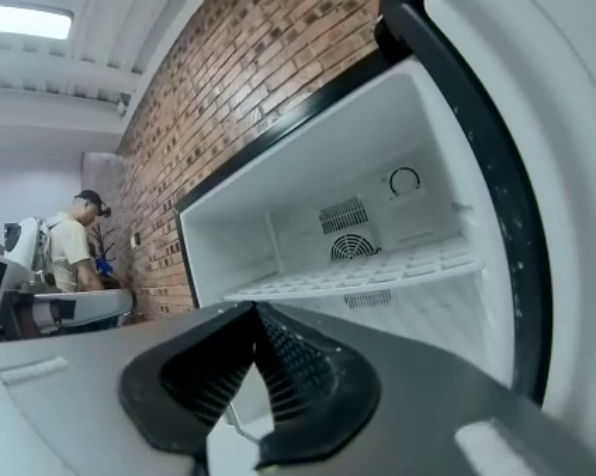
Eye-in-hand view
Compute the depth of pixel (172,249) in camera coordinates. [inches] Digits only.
42
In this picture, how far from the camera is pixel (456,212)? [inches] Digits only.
11
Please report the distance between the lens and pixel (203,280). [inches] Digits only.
13
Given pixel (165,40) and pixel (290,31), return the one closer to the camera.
pixel (290,31)
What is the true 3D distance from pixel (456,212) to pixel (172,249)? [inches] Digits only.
47
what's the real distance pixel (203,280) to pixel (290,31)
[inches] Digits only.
30
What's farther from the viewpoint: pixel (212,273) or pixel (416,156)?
pixel (212,273)
